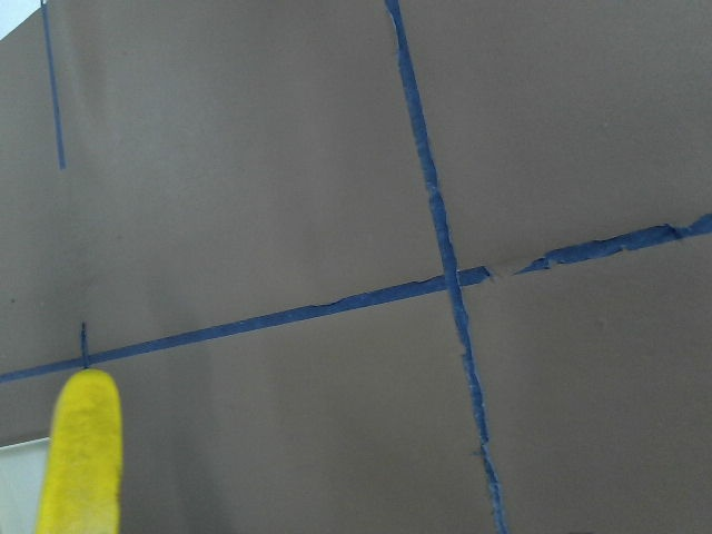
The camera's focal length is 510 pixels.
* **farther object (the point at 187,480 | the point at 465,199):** The point at 187,480
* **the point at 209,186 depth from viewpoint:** 44.4 centimetres
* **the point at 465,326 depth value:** 33.2 centimetres
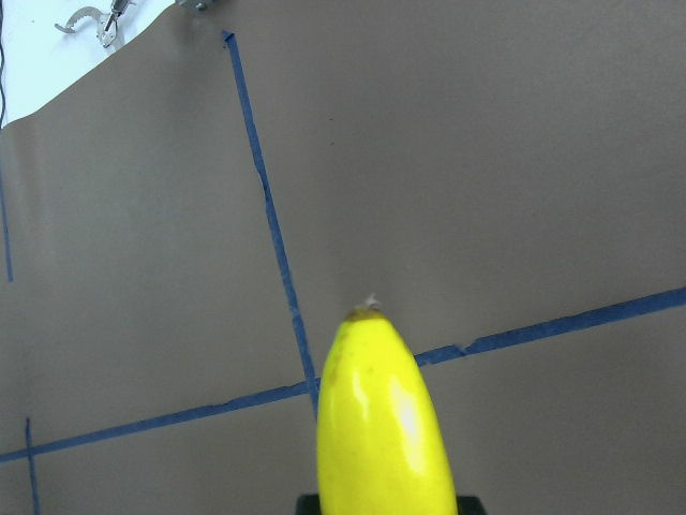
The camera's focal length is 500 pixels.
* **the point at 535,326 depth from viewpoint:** 32.7 centimetres
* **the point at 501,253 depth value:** 34.1 centimetres
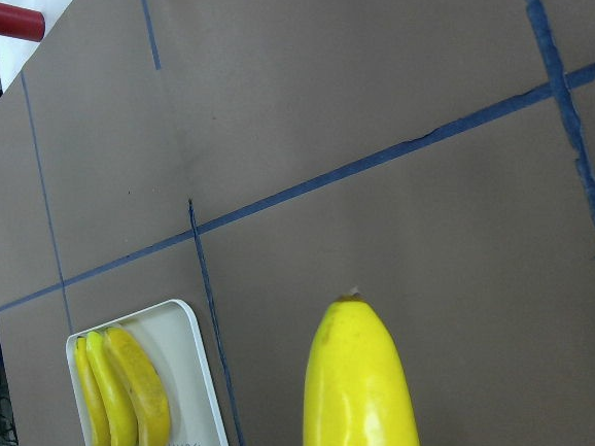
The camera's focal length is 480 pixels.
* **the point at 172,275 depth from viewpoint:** 60.4 centimetres
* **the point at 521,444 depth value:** 33.6 centimetres
